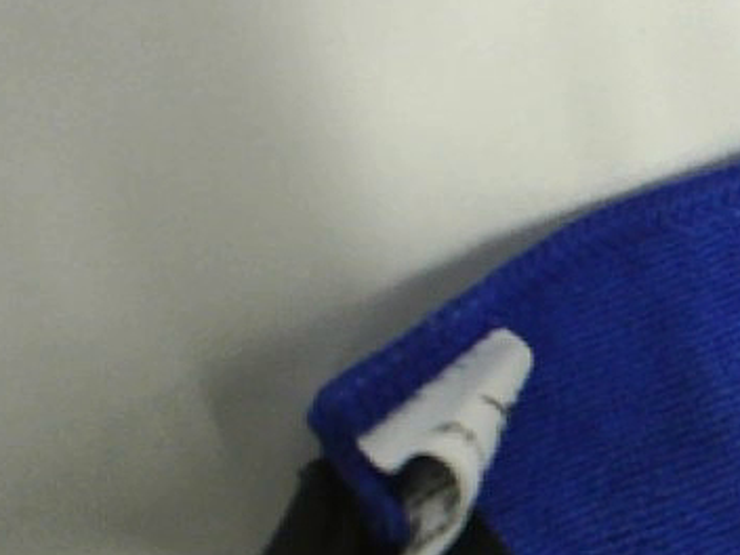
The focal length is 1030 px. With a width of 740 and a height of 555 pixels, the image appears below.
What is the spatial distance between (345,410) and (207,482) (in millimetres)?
18

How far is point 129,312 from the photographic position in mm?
113

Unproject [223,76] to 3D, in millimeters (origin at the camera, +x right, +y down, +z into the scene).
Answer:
(-16, -22, 113)

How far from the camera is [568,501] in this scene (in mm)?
126

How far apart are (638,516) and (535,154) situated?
4.6cm

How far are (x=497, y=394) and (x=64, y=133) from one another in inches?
2.14

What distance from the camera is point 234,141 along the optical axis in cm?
11.4

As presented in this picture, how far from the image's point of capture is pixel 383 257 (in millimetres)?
121

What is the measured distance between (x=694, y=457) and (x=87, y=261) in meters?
0.077

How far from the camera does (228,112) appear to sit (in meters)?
0.114

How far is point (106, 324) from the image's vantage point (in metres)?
0.113

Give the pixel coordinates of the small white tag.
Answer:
(453,438)

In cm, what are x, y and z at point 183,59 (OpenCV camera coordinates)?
(-2.0, -2.3, 11.2)

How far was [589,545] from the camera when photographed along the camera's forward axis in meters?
0.127

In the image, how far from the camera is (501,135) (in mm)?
123
